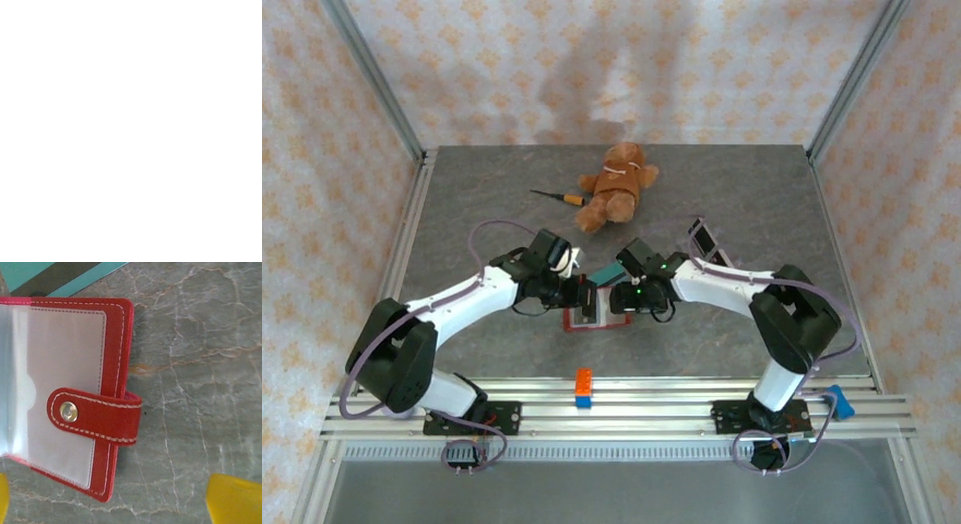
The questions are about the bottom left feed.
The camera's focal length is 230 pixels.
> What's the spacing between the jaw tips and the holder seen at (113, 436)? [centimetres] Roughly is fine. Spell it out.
Two centimetres
